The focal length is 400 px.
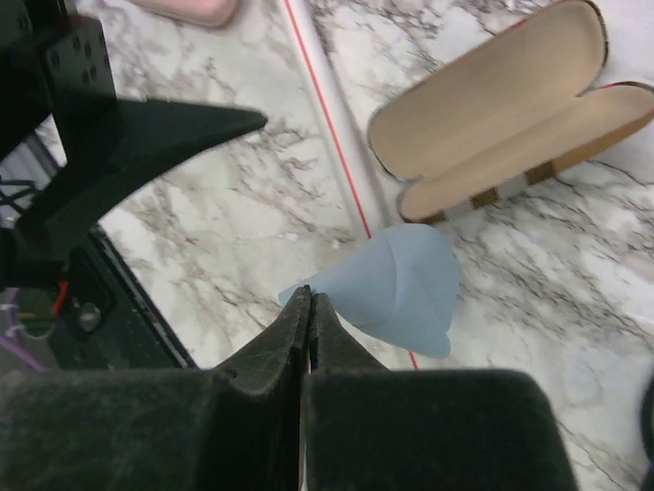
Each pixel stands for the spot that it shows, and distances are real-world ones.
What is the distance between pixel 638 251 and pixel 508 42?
0.512 feet

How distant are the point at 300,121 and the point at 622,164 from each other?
0.801ft

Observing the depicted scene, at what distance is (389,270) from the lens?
0.639 ft

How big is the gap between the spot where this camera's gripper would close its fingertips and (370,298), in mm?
44

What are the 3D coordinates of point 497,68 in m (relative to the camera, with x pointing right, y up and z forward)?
(0.111, 0.120, 0.265)

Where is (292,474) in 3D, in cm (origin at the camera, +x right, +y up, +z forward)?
(-0.7, -4.1, 7.2)

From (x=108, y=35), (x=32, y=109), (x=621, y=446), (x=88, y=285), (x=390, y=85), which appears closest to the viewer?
(x=32, y=109)

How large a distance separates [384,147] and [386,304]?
14.5 centimetres

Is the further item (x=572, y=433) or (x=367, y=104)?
(x=367, y=104)

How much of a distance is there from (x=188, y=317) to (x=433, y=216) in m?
0.257

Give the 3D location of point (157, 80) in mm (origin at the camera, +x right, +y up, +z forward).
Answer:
(-187, 183, 432)

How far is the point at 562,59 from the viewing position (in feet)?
0.856

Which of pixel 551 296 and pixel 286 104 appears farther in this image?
pixel 286 104

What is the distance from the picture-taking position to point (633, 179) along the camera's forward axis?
0.831 feet

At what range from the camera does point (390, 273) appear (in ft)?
0.637

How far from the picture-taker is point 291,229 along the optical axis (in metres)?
0.349

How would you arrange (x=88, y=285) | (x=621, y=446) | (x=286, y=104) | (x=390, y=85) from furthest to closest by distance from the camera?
(x=88, y=285) > (x=286, y=104) > (x=390, y=85) > (x=621, y=446)

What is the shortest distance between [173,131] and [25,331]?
441 millimetres

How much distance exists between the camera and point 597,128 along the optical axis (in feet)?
0.752

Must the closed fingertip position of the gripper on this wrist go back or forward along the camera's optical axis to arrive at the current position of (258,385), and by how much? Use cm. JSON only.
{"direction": "back", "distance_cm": 8.3}

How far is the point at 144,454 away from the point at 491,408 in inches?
1.04

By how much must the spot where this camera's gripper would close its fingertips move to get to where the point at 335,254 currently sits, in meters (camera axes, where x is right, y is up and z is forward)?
(0.010, 0.015, 0.181)

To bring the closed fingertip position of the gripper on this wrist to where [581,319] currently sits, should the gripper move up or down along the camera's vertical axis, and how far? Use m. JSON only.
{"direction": "down", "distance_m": 0.027}

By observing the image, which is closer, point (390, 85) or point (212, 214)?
point (390, 85)

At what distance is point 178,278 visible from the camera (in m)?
0.394

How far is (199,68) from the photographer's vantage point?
1.345 ft

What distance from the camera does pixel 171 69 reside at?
16.77 inches
